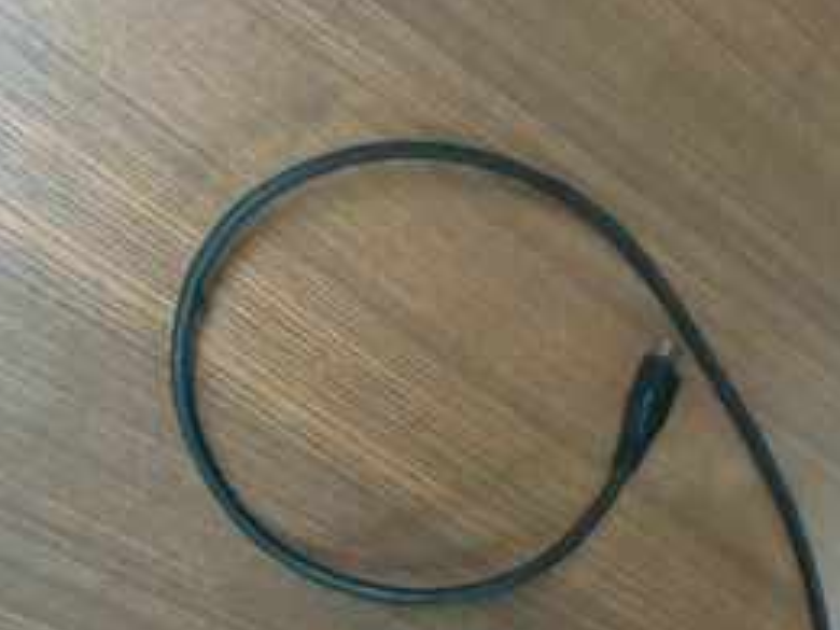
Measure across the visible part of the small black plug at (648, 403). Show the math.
Physical size ≈ 4.9 cm
Opposite edges: (624, 466), (672, 346)
Apparent size = √((672 − 624)² + (466 − 346)²) = 129 px
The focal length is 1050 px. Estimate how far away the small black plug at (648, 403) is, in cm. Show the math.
Distance from the camera = focal length × physical size ÷ apparent size = 1050 × 4.9 ÷ 129 = 39.9 cm
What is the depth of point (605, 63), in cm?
38.0
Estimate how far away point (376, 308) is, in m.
0.36
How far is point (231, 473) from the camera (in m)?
0.34
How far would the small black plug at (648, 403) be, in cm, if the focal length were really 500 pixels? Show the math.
Distance from the camera = focal length × physical size ÷ apparent size = 500 × 4.9 ÷ 129 = 19.0 cm
